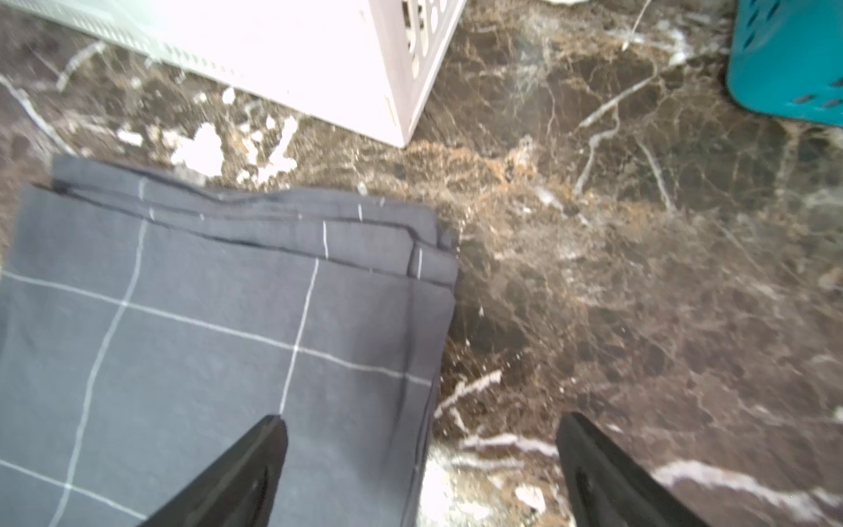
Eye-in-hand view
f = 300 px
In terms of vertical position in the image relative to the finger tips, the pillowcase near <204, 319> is further up.
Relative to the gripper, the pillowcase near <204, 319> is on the left.
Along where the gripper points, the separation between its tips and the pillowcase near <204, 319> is 6.7 cm.
